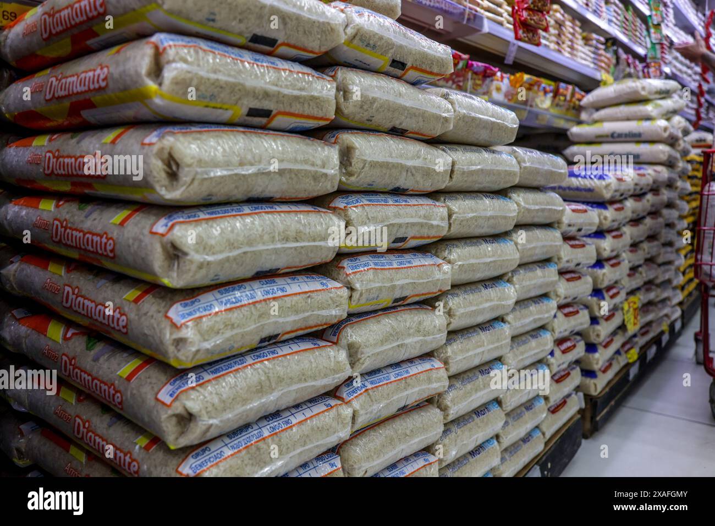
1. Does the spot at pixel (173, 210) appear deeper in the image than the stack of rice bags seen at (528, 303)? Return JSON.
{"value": false}
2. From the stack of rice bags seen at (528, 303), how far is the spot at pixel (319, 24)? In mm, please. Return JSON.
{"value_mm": 900}
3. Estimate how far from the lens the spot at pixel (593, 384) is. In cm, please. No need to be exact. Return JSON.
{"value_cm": 223}
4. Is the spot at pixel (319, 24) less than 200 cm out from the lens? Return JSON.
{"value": true}
